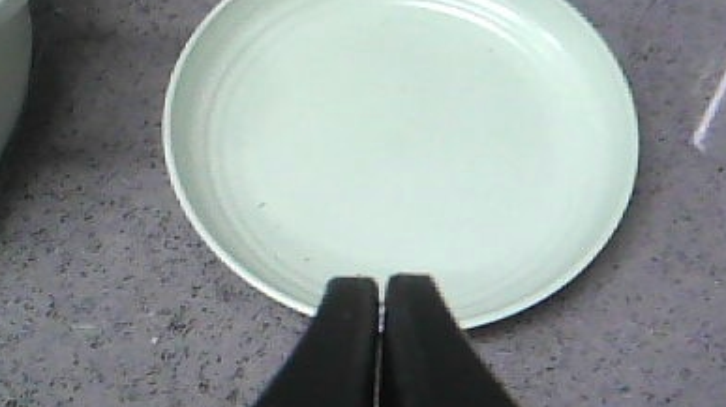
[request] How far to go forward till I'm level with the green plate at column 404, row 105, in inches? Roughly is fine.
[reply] I'd say 11 inches.
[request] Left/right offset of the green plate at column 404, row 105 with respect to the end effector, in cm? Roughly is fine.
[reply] For the green plate at column 404, row 105: 1 centimeter right.
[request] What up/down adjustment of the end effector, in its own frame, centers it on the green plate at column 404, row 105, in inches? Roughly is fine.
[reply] The gripper should go 3 inches down.
